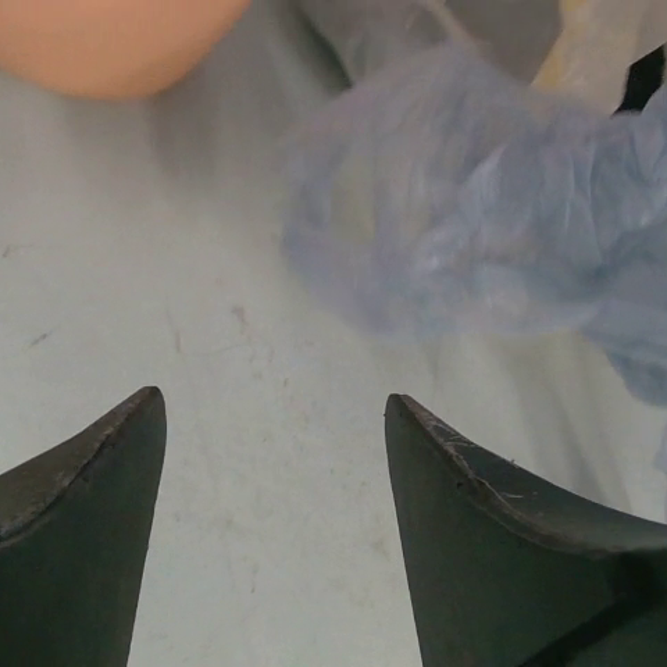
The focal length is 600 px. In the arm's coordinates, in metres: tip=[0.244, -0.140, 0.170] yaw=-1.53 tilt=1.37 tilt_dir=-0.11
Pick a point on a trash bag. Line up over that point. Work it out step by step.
Trash bag: at (567, 181)
Spot straight below the gripper: (64, 502)
Error right in the picture ≈ 0.148 m
Error up in the picture ≈ 0.127 m
Picture right, in the arm's axes = (cos(yaw), sin(yaw)) = (cos(-1.53), sin(-1.53)) = (0.041, -0.999)
Picture up, in the arm's axes = (-sin(yaw), cos(yaw)) = (0.999, 0.041)
Move = error right * picture right + error up * picture up = 0.148 * (0.041, -0.999) + 0.127 * (0.999, 0.041) = (0.133, -0.143) m
New position = tip + move = (0.244, -0.140) + (0.133, -0.143) = (0.377, -0.283) m
Distance to move = sqrt(0.133^2 + (-0.143)^2) = 0.195 m
Lined up before the move (within 0.02 m)? 0.195 >= 0.02, so no
